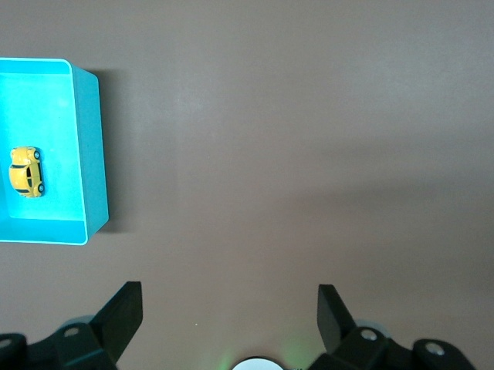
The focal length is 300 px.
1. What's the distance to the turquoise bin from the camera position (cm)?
approximately 59.4 cm
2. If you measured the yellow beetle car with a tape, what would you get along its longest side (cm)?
approximately 10.2 cm
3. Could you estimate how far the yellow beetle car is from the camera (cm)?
approximately 58.3 cm
